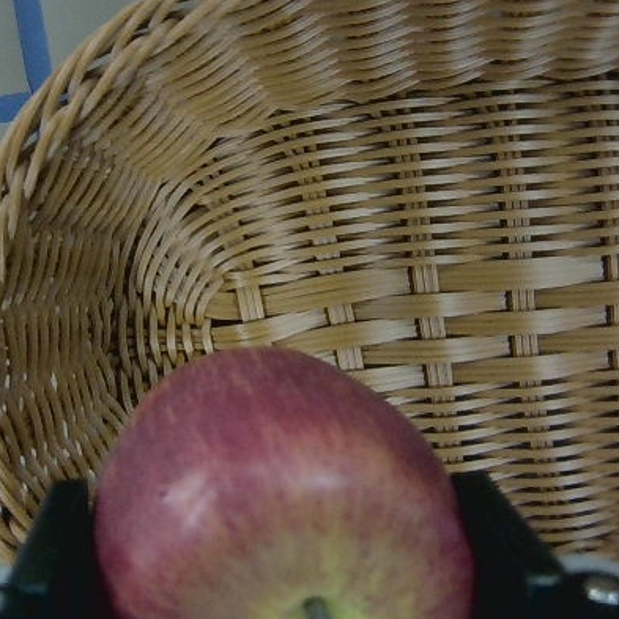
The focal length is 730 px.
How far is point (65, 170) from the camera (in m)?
0.213
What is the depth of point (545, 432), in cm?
25.2
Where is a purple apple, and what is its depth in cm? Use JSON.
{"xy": [266, 492], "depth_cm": 12.7}
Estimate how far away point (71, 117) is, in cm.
19.9
